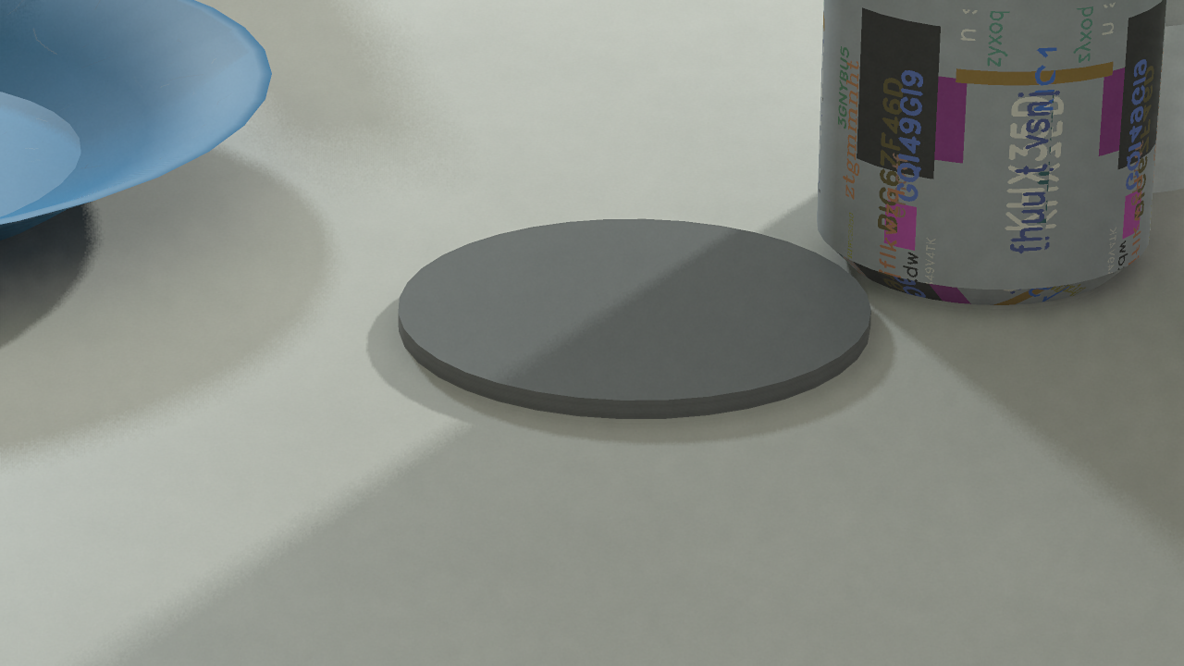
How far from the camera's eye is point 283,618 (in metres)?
0.558

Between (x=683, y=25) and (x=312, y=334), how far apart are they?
0.737 feet

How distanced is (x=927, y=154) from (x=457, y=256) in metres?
0.104

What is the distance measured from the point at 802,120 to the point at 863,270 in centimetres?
10.7

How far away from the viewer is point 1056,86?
664 millimetres

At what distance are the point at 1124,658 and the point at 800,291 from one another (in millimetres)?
158

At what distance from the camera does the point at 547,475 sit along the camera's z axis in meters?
0.611

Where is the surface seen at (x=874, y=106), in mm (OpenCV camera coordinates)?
(59, -47, 677)

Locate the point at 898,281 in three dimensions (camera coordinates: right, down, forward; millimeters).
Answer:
(65, -11, 689)

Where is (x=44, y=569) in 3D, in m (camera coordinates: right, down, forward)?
(-0.096, 0.042, 0.575)

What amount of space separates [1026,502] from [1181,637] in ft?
0.182

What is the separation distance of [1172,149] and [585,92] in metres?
0.151

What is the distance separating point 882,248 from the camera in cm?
68.6

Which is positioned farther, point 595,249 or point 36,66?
point 36,66

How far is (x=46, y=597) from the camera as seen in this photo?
56.5cm

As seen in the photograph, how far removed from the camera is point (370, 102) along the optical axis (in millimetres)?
807

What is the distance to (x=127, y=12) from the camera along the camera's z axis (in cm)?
81.3

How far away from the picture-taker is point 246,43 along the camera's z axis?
0.779m

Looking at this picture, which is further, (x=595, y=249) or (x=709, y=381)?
(x=595, y=249)

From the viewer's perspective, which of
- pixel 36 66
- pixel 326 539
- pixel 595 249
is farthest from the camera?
pixel 36 66

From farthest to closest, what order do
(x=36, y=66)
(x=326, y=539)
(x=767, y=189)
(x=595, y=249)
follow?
(x=36, y=66)
(x=767, y=189)
(x=595, y=249)
(x=326, y=539)

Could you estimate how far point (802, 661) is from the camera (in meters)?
0.545

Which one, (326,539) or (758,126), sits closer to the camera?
(326,539)
